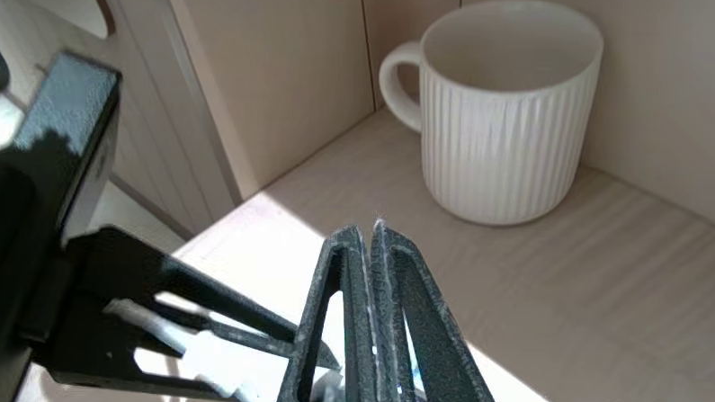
Would a 200 millimetres slot accommodate the ribbed white mug widthwise? True or false?
True

